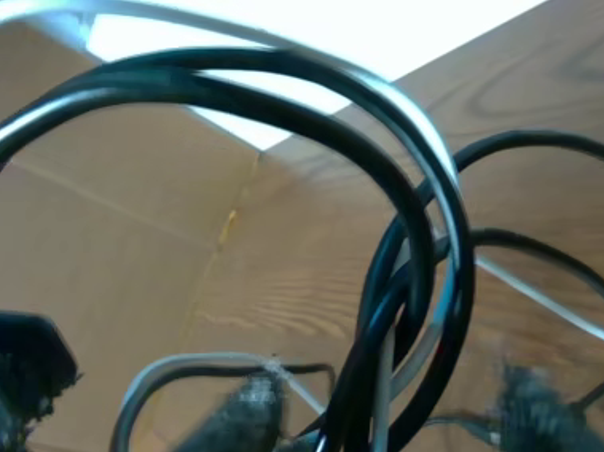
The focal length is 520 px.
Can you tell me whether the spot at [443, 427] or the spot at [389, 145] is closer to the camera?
The spot at [443, 427]
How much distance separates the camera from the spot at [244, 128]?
Approximately 1001 mm
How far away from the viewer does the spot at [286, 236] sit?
Approximately 761 mm
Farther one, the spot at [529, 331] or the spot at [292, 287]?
The spot at [292, 287]
